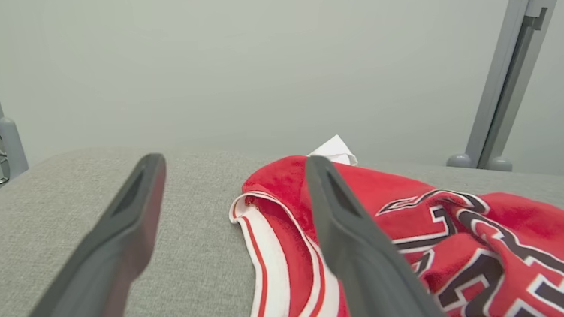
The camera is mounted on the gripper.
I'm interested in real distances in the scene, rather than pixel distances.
Input: Between pixel (444, 25) and pixel (478, 99), how far is it? A rough figure will do.
Output: About 15 centimetres.
Input: Between pixel (516, 131) and pixel (200, 28), how far is it? A rough figure will do.
Output: About 58 centimetres.
Input: Between pixel (204, 177) and pixel (367, 84), how far is it? A rough figure will do.
Output: About 39 centimetres.
Input: Distance of pixel (516, 131) from the lens? A rough figure will do.
Output: About 67 centimetres.
Input: For this image, determine the depth of pixel (204, 177). A rough figure will do.
Output: About 37 centimetres.
Input: Say the depth of pixel (478, 99). A rough figure will do.
Output: About 65 centimetres.
